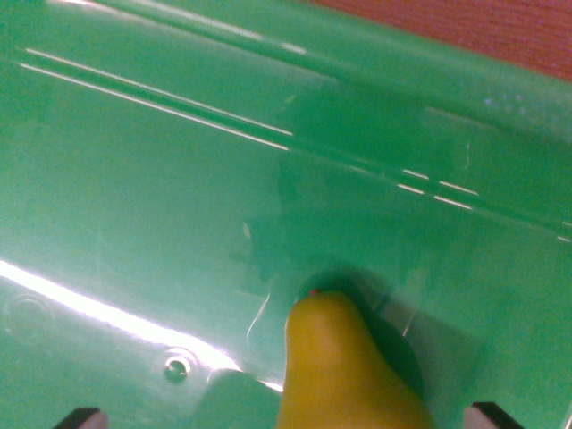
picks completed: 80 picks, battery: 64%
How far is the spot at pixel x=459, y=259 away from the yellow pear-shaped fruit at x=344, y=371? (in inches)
Around 2.9 inches
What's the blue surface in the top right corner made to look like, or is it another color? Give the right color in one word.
Red
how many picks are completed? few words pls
80 picks completed
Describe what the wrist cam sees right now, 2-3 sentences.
A yellowish-brown pear-shaped fruit sits at the bottom of the view on a shiny green plastic surface, partly cut off by the frame. Bright light reflections streak across the plastic, and a strip of reddish surface shows at the top right. Two dark gripper tips poke in at the bottom edge.
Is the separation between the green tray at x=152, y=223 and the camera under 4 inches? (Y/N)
N
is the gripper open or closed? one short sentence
The gripper is open, with its two tips spread apart.
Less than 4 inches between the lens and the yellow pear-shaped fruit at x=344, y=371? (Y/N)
N
